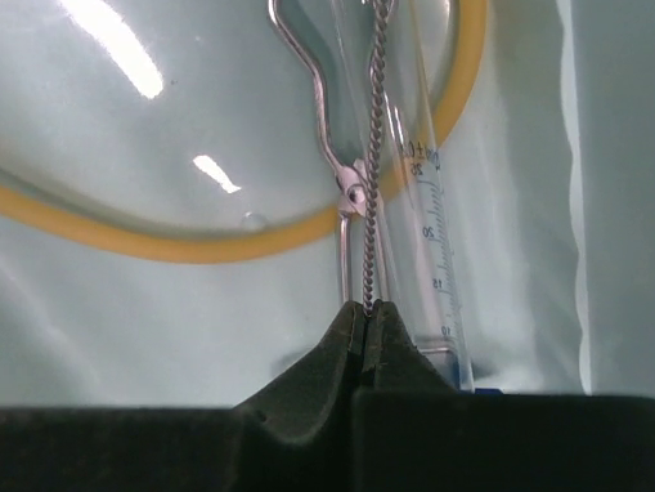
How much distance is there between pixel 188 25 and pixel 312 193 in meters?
0.058

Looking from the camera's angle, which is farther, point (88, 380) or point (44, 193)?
point (88, 380)

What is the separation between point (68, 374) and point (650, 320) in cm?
22.6

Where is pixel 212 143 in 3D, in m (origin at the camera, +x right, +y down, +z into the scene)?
(-0.032, -0.029, 0.166)

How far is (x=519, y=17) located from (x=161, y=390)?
0.177 m

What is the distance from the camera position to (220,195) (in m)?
0.175

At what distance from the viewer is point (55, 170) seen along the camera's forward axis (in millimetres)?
167

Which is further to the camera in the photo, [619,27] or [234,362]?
[234,362]

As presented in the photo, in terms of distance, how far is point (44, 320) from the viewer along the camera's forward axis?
7.69 inches

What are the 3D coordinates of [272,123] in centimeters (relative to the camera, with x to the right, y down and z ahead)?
(-1.5, -3.5, 16.3)

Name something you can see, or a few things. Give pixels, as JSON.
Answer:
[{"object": "twisted wire", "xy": [375, 138]}]

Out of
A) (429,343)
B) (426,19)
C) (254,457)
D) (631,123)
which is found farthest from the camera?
(429,343)

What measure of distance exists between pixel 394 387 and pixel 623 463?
0.183 ft

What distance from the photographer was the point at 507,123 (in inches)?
6.45

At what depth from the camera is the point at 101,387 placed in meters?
0.213

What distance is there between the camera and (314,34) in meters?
0.150

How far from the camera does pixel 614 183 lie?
0.181 m

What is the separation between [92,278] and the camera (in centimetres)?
18.8
